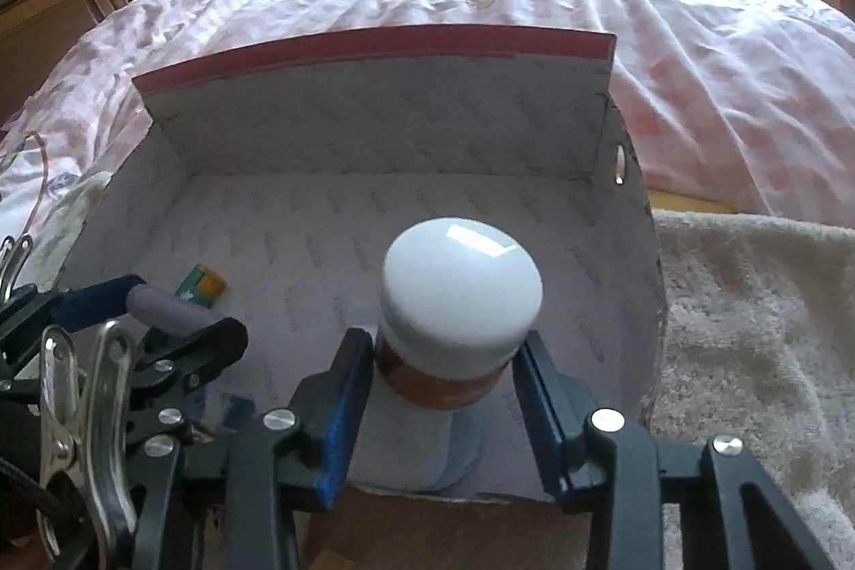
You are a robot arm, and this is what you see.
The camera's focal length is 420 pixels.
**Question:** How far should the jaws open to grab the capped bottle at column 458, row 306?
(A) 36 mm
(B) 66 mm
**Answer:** (A) 36 mm

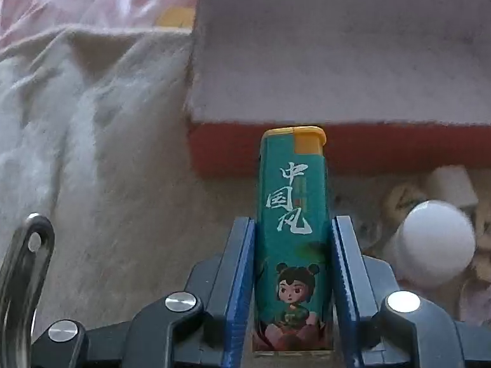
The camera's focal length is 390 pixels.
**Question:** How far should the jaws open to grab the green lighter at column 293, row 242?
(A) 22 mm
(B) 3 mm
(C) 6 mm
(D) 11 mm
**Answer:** (A) 22 mm

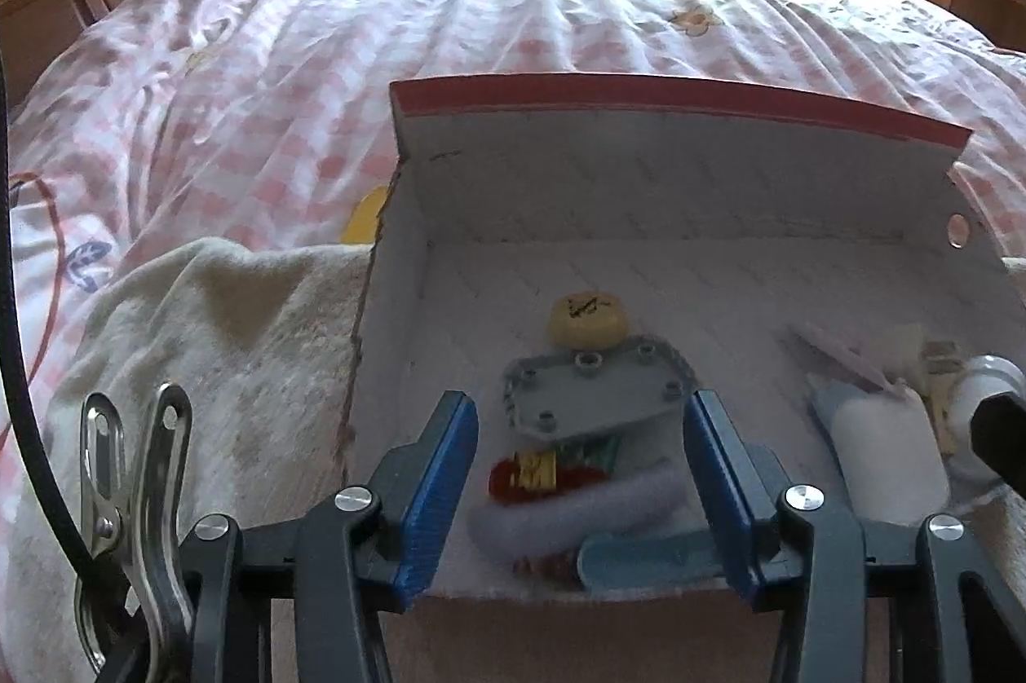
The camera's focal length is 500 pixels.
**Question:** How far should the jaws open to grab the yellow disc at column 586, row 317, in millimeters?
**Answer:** 30 mm.

